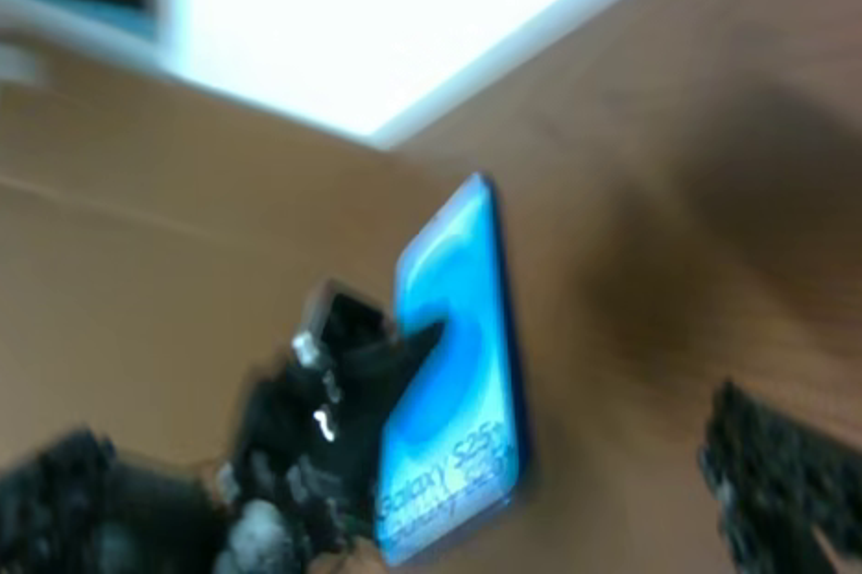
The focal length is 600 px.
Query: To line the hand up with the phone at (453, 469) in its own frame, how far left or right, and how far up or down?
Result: right 2.2 cm, down 7.4 cm
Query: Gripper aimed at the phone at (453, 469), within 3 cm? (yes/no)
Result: no
